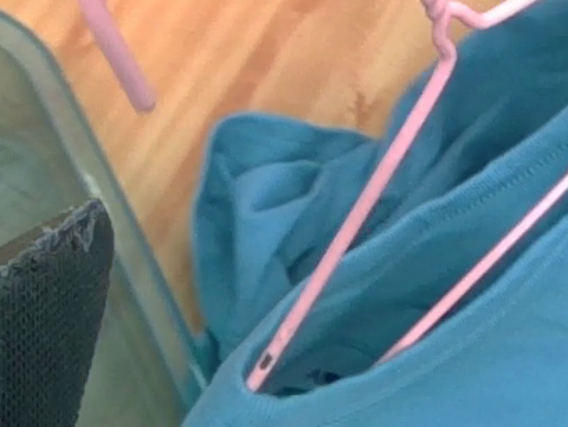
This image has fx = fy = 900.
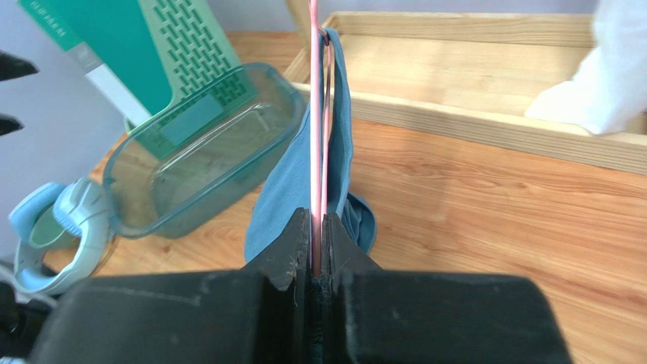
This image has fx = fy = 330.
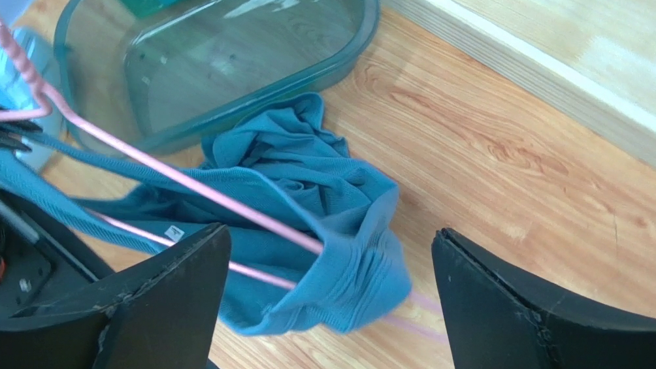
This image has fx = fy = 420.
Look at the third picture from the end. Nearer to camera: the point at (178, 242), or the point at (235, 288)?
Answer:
The point at (235, 288)
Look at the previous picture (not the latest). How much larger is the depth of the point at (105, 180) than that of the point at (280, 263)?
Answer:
49.0cm
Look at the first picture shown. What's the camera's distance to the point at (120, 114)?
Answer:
49.0cm
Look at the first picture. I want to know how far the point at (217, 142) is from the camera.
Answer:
44.2cm
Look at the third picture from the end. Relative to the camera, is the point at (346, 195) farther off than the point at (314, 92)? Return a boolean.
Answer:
False
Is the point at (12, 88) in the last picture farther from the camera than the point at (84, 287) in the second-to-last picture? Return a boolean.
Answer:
True
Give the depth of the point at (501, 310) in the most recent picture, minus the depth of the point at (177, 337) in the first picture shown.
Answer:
-28.1cm
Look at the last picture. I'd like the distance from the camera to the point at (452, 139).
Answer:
46.3cm
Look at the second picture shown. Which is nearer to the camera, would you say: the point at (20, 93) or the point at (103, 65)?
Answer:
The point at (103, 65)
